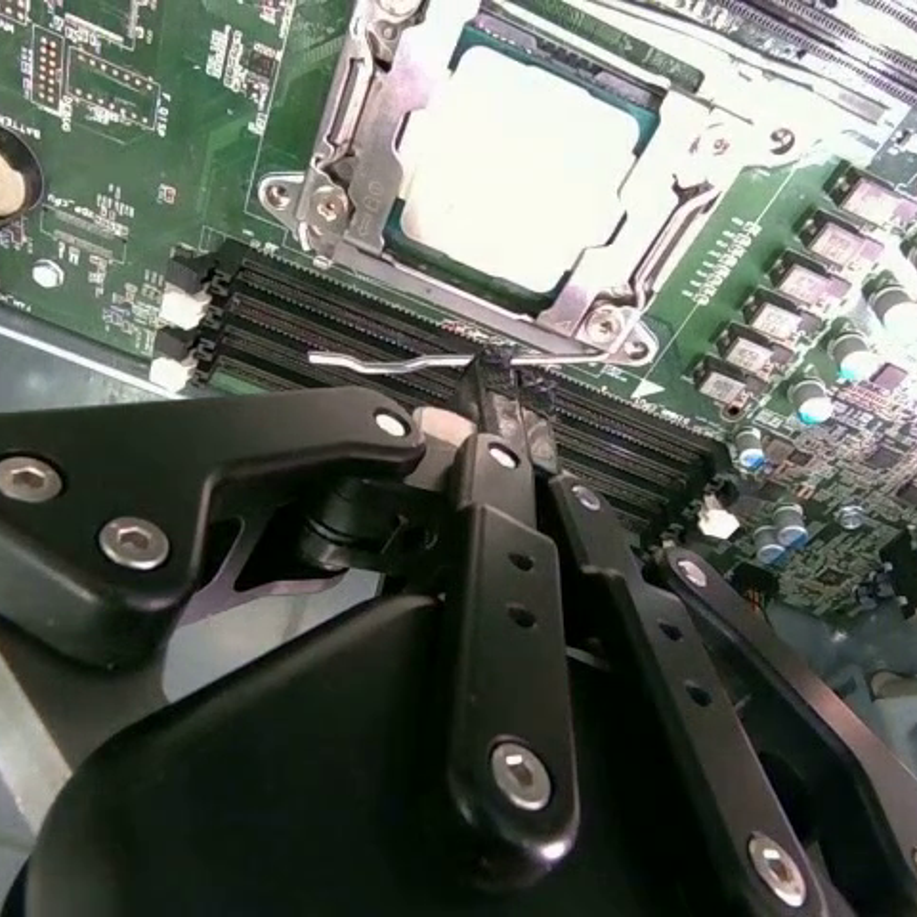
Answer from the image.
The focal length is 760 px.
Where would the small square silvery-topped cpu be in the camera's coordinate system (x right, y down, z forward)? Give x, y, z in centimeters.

(1.9, -6.0, 15.6)

